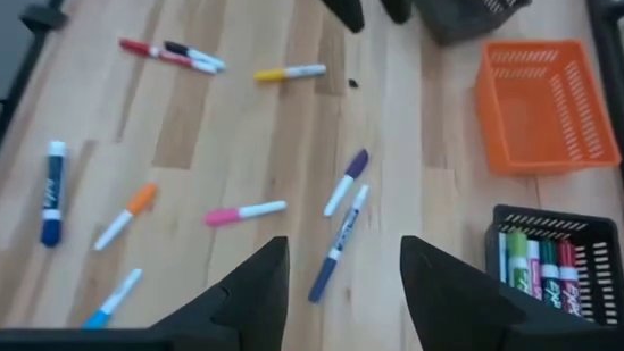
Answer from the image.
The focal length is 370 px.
At what distance from the camera does the surface at (31, 119) appear? (in meters)
=> 0.445 m
What's the depth of the surface at (501, 192) in this frame? (in meters)
=> 0.411 m
how far away is the surface at (373, 243) from the camera in this shot
(in meters)
=> 0.390 m
Answer this for the image: the surface at (314, 350) closer to the camera than the surface at (483, 208)? Reply YES or NO.
=> YES
